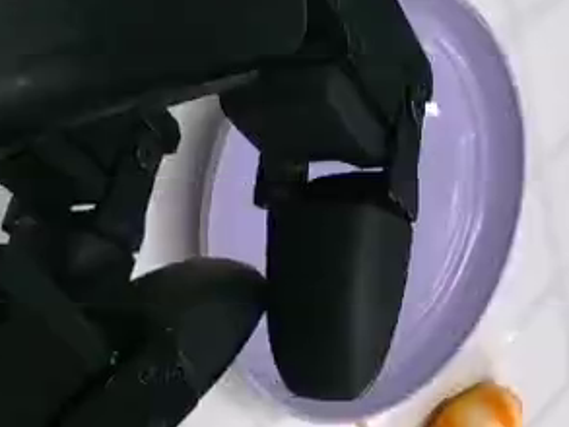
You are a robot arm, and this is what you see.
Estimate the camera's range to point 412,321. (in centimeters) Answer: From the lens, point 412,321 is about 38.4 centimeters away.
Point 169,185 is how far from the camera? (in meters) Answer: Point 169,185 appears at a camera distance of 0.288 meters.
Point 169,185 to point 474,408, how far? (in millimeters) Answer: Measured in 3D, the distance from point 169,185 to point 474,408 is 235 millimeters.
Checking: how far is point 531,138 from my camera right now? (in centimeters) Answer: Along the camera's viewing axis, point 531,138 is 43.7 centimeters out.
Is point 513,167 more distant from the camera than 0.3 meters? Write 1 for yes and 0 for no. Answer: 1
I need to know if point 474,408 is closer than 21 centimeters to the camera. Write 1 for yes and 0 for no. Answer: 0
